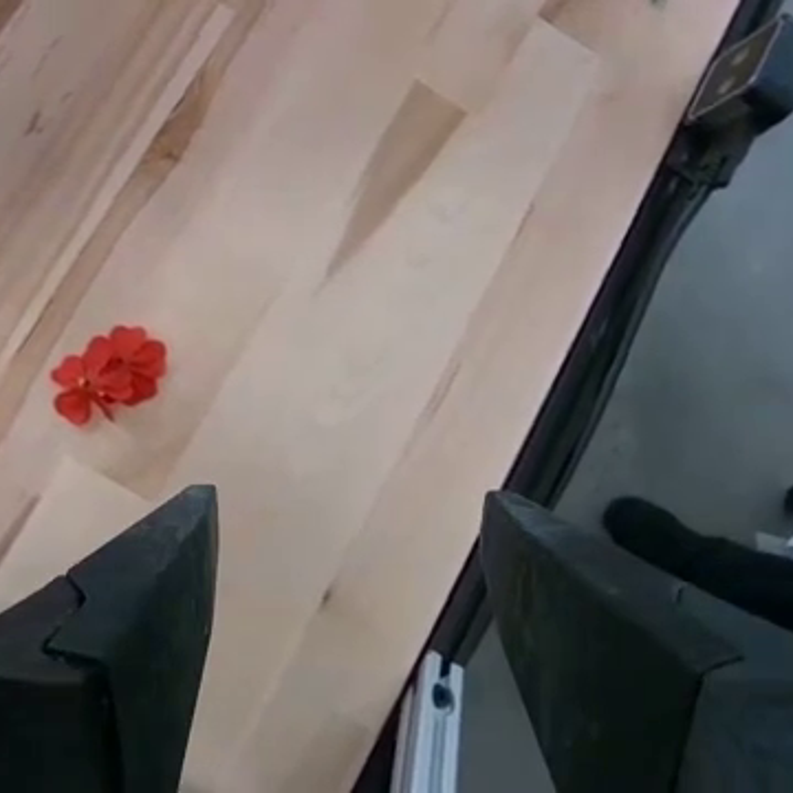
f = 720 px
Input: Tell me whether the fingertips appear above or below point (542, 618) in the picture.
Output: above
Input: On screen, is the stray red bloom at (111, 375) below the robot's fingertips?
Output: no
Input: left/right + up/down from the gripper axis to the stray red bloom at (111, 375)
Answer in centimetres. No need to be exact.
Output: left 9 cm, down 4 cm
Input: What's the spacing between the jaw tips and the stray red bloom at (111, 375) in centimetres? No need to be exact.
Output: about 23 cm
